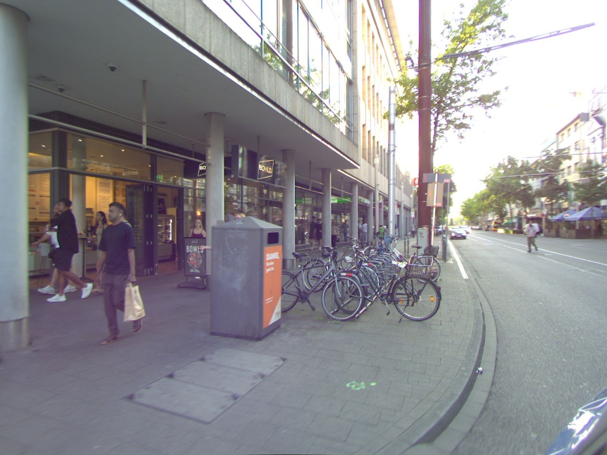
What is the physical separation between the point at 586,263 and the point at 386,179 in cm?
1692

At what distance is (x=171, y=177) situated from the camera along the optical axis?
16.6 m

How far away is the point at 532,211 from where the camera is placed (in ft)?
254

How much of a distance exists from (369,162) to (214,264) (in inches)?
791

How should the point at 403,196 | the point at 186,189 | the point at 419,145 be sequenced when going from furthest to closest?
1. the point at 403,196
2. the point at 419,145
3. the point at 186,189

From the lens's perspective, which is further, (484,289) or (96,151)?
(96,151)

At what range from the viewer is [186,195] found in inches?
546

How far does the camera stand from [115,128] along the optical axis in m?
9.47

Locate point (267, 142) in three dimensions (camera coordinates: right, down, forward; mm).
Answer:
(-1125, -2518, 11570)

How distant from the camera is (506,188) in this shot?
70823mm

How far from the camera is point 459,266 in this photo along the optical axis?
46.9ft

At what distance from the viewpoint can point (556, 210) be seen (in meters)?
59.0

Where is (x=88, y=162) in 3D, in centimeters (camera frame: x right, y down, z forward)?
(-704, -204, 1202)

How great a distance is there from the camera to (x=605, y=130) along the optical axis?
157ft

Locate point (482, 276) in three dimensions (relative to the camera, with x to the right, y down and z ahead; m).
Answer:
(5.36, 1.43, 11.56)

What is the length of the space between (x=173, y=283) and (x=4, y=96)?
5.71m

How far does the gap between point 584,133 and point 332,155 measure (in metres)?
57.6

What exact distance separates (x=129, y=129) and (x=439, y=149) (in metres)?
13.4

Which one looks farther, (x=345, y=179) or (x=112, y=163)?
(x=345, y=179)

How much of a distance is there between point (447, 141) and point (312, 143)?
8.52 m

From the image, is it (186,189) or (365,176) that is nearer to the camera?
(186,189)

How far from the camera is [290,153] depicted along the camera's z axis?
12295 millimetres

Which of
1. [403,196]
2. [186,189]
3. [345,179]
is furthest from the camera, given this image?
[403,196]
